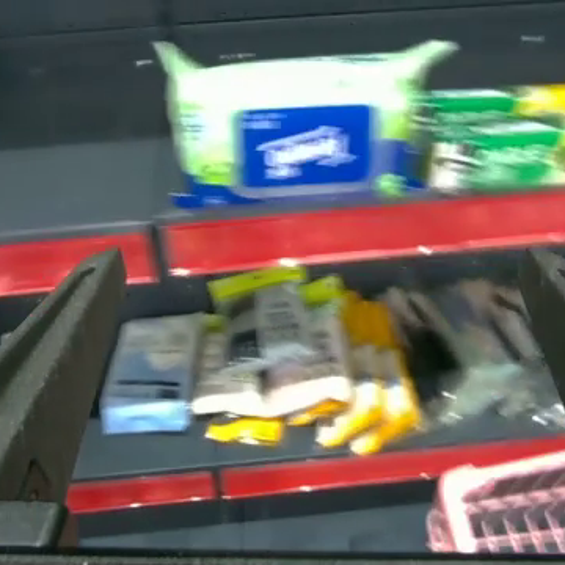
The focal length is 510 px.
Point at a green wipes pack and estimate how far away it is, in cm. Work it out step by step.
Position in the image: (292, 127)
Endpoints: (304, 59), (305, 197)
Span in the image = sqrt((305 - 304)**2 + (197 - 59)**2) = 138 px
Actual span ~ 10.2 cm
Depth = focal length * actual span / span in the image = 510 * 10.2 / 138 = 37.7 cm
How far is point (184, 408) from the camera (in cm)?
74.8
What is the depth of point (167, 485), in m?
0.74
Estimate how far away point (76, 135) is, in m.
0.51
